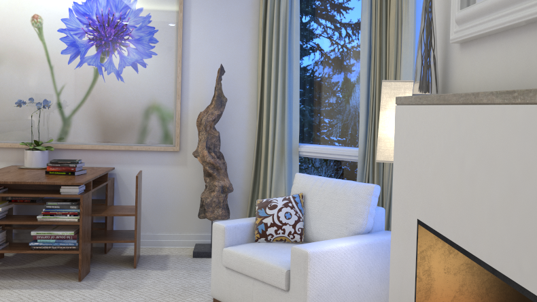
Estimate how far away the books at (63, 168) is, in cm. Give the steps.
Edges: (46, 169), (83, 167)
Real span ≈ 24.3 cm
Span in the image = √((83 - 46)² + (169 - 167)²) = 37 px
Focal length ≈ 600 px
Distance = focal length × real span / span in the image = 600 × 24.3 / 37 = 394.1 cm
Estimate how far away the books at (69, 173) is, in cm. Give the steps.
Edges: (45, 173), (86, 172)
Real span ≈ 27.4 cm
Span in the image = √((86 - 45)² + (173 - 172)²) = 41 px
Distance = focal length × real span / span in the image = 600 × 27.4 / 41 = 401.0 cm
